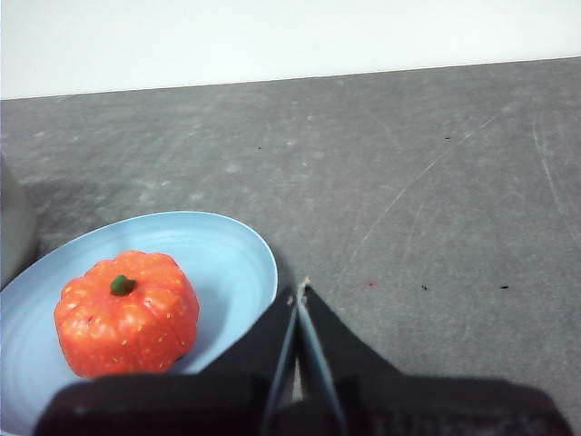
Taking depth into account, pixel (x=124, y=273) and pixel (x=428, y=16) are 24.9 in apart.
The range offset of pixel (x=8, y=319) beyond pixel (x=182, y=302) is 1.9 in.
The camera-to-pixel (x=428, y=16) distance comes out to 26.2 in.
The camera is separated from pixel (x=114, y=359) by 8.6 in.
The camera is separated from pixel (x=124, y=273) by 9.8 in.
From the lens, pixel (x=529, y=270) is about 11.5 in away.
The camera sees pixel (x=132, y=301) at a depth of 9.0 in.
